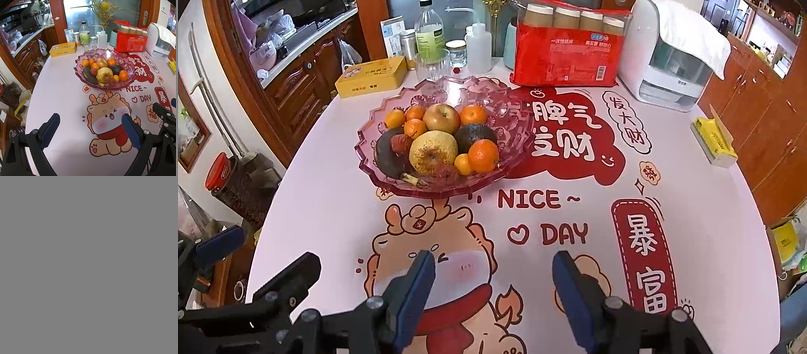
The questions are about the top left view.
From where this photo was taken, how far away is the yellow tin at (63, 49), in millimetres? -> Roughly 498 mm from the viewpoint.
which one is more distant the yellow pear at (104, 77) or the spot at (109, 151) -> Probably the yellow pear at (104, 77).
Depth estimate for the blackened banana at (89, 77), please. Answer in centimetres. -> That's 30.9 cm.
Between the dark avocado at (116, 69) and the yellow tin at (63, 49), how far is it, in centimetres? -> Approximately 37.3 cm.
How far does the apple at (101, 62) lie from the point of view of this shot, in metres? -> About 0.368 m from the camera.
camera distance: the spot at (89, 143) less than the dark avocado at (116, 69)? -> yes
